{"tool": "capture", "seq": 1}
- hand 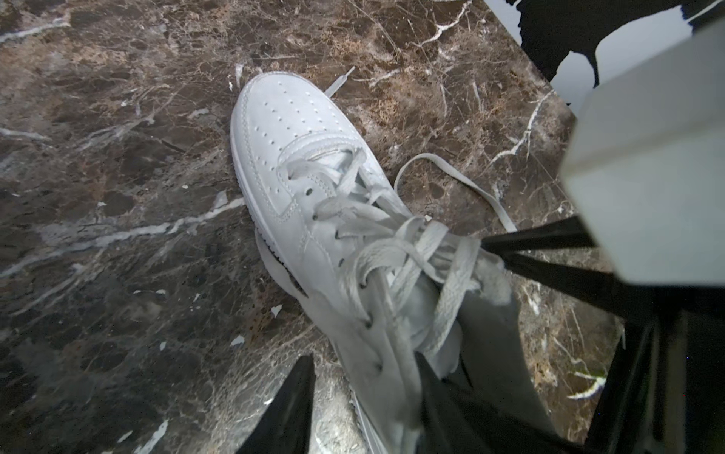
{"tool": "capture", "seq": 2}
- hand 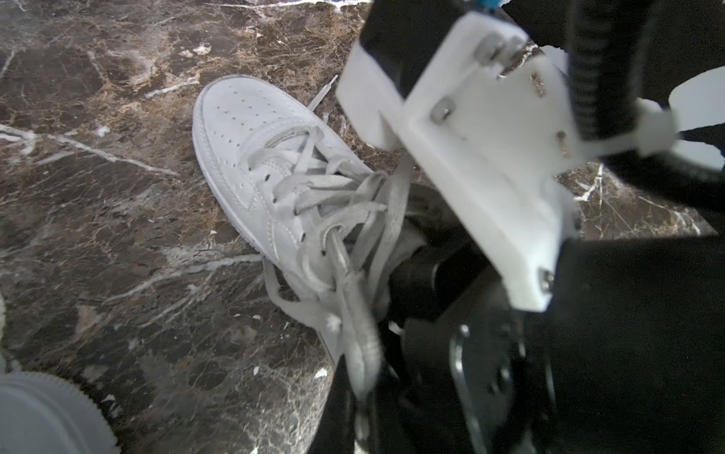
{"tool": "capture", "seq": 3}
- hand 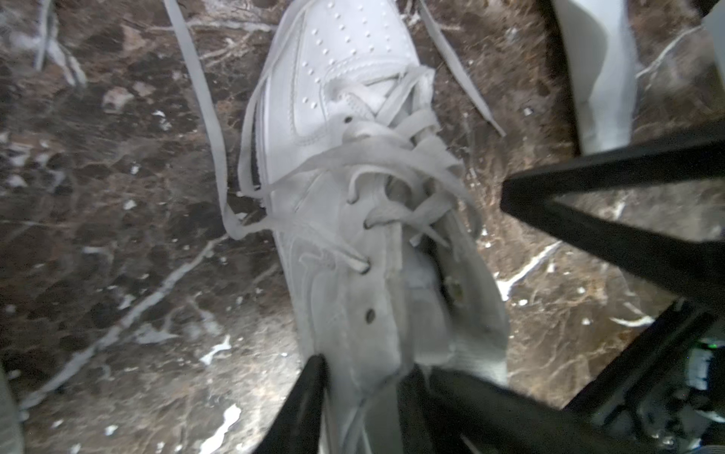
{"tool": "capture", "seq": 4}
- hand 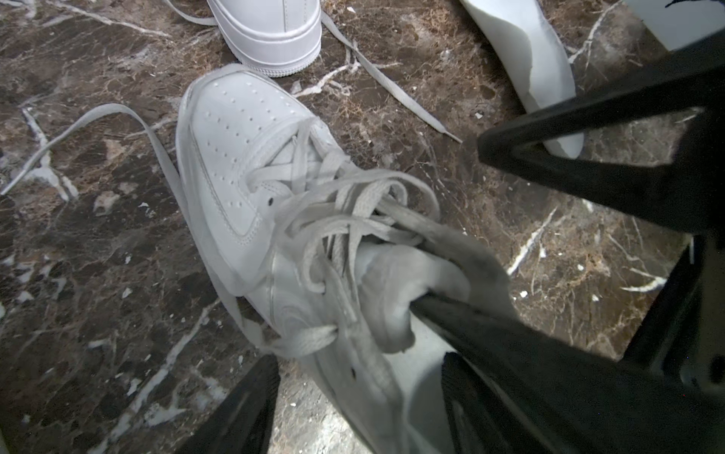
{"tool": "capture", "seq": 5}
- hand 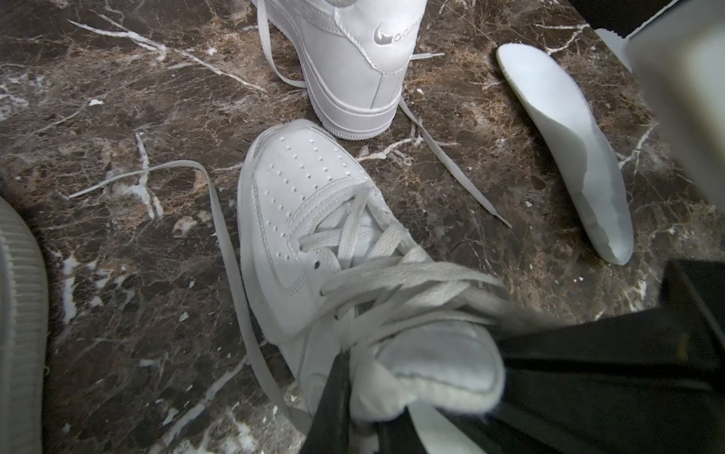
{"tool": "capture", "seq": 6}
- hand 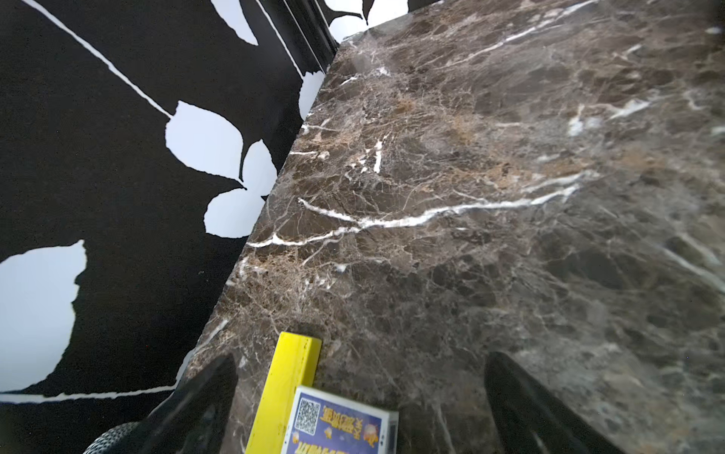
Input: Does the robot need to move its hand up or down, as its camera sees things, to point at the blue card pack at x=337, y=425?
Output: Down, in its own frame.
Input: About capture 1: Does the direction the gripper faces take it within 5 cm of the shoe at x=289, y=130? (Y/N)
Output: N
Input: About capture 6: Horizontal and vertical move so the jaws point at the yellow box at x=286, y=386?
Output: Move the gripper 4.4 cm to the left and 7.4 cm down.
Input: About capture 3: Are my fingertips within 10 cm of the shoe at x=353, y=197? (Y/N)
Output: Y
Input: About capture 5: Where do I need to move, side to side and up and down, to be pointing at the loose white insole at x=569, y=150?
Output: 20.9 cm to the right and 3.3 cm up to line up with the loose white insole at x=569, y=150.
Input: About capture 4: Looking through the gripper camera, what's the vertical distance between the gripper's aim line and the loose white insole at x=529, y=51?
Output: I'd say 11.2 cm up.
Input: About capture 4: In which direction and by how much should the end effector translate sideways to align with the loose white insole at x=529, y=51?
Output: Roughly 16.2 cm to the right for the loose white insole at x=529, y=51.
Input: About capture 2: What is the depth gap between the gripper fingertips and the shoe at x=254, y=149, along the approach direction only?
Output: The shoe at x=254, y=149: 8.6 cm.
